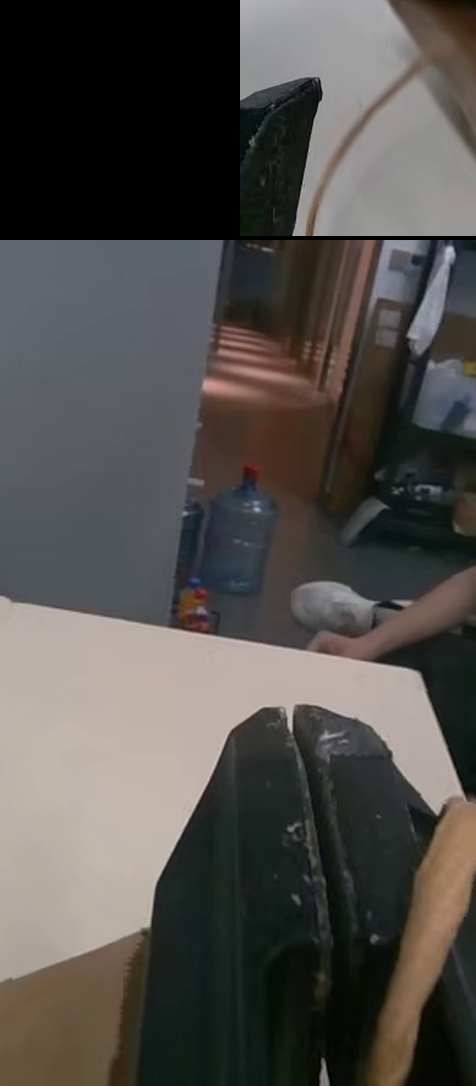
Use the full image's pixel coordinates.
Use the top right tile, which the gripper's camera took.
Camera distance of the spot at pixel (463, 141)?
247 mm

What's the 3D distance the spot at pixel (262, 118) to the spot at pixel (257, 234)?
17 mm

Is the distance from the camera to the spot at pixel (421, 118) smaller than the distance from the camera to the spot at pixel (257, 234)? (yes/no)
no

